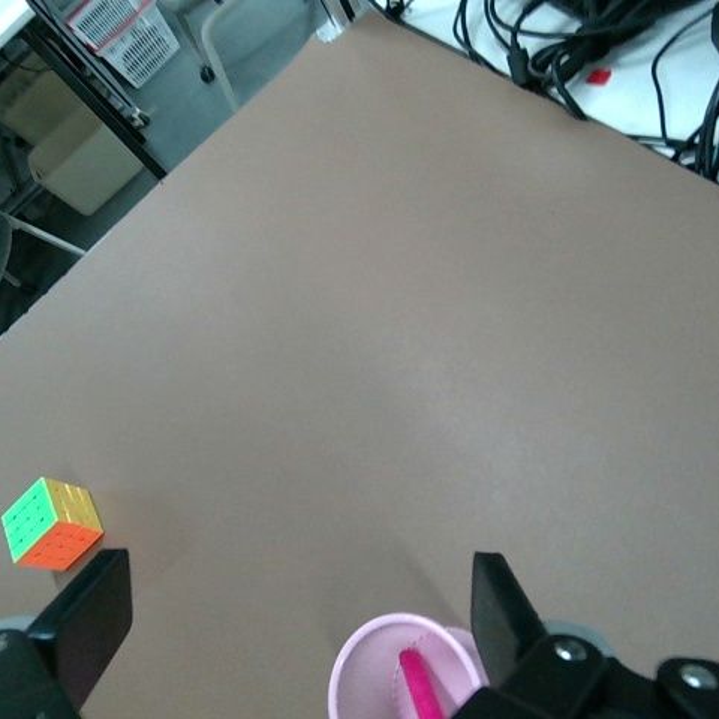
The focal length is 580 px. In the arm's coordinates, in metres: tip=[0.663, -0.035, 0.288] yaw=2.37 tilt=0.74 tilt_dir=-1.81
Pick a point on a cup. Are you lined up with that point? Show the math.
Cup: at (379, 671)
Going straight down, the gripper lands at: (506, 652)
Gap right in the image ≈ -0.077 m
Gap up in the image ≈ -0.010 m
Image right, in the arm's axes = (cos(yaw), sin(yaw)) = (cos(2.37), sin(2.37)) = (-0.717, 0.697)
Image up, in the arm's axes = (-sin(yaw), cos(yaw)) = (-0.697, -0.717)
Move = gap right × image right + gap up × image up = -0.077 × (-0.717, 0.697) + (-0.010) × (-0.697, -0.717) = (0.062, -0.046) m
Goal = tip + move = (0.663, -0.035) + (0.062, -0.046) = (0.725, -0.081) m
Distance to move = √(0.062² + (-0.046)²) = 0.077 m
Lined up (within 0.02 m)? 0.077 ≥ 0.02, so no
